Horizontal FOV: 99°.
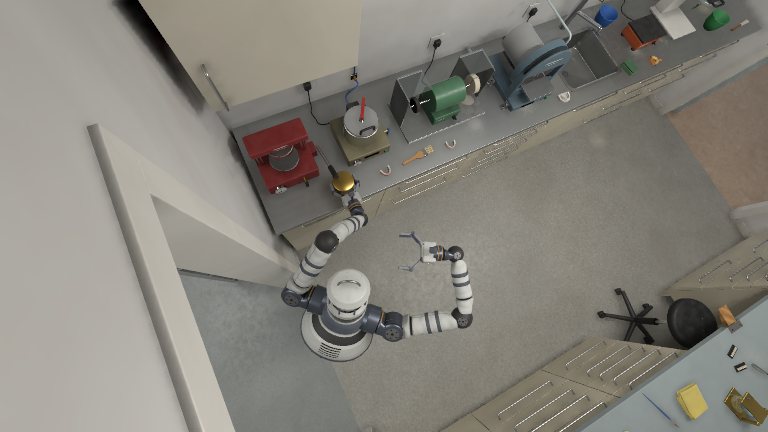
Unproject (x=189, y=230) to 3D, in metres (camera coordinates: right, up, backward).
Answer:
(-0.347, -0.026, -0.584)

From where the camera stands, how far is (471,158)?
2.137 meters

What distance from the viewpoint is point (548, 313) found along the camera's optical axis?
101.36 inches

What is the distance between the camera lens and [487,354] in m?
2.439

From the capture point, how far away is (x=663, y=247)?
9.345 ft

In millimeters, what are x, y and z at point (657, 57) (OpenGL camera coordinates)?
(1810, 1049, -2167)

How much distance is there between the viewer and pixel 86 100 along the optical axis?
1.269 ft

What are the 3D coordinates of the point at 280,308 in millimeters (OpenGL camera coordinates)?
(-738, -660, -2336)

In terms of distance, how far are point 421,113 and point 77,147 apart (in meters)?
1.644

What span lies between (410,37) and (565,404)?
7.056 feet

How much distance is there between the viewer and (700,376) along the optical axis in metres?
1.668

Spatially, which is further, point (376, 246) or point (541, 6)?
point (376, 246)

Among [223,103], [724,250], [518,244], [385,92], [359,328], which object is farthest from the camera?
[724,250]

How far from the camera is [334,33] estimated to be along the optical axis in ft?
3.127

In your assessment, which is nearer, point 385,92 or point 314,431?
point 385,92

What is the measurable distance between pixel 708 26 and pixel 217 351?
402.5 centimetres

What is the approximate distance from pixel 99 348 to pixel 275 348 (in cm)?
224.9

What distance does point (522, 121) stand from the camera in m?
1.909

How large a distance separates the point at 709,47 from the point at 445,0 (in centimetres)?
209.3

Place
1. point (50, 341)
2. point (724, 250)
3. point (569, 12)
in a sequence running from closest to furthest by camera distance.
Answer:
point (50, 341), point (569, 12), point (724, 250)

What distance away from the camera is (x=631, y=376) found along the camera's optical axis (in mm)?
1796

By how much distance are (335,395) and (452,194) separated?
5.704ft

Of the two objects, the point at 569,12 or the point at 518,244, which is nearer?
the point at 569,12
